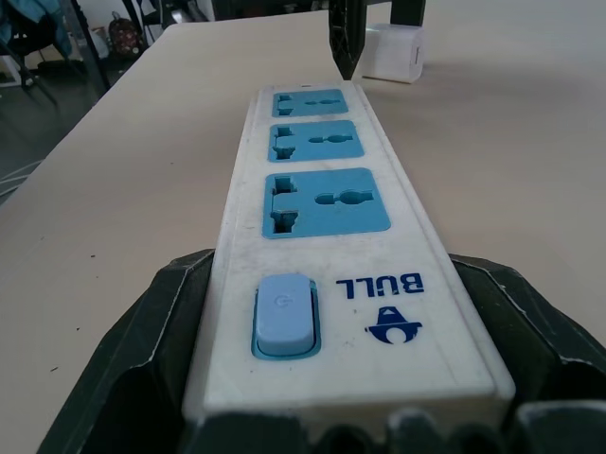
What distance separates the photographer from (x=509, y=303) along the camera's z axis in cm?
6.6

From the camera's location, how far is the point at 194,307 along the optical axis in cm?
7.3

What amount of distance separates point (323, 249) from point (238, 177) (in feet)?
0.152

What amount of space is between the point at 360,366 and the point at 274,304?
0.019 meters

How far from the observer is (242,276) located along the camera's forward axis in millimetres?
81

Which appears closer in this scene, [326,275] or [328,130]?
[326,275]

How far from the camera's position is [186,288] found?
7.2 centimetres

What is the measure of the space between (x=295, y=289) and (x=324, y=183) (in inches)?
1.89

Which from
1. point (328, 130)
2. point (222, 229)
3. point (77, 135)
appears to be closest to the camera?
point (222, 229)

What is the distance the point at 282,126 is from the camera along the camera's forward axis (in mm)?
148

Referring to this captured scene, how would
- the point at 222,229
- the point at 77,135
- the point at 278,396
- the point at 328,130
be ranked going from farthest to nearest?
the point at 77,135 > the point at 328,130 > the point at 222,229 > the point at 278,396

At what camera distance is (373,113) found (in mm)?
156

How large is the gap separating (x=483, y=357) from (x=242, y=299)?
0.045 metres

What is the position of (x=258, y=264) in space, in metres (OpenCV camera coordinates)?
(-0.009, 0.008, 0.084)

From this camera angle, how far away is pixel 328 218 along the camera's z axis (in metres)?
0.097

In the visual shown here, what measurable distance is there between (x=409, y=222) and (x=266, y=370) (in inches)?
2.00

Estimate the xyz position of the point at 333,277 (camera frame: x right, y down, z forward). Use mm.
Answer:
(8, 11, 79)

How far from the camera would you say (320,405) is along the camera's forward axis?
60 millimetres

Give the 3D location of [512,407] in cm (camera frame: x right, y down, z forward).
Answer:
(3.6, 3.0, 6.2)

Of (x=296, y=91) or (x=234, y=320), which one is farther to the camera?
(x=296, y=91)

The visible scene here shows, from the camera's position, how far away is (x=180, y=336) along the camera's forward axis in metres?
0.065

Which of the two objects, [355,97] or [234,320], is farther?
[355,97]
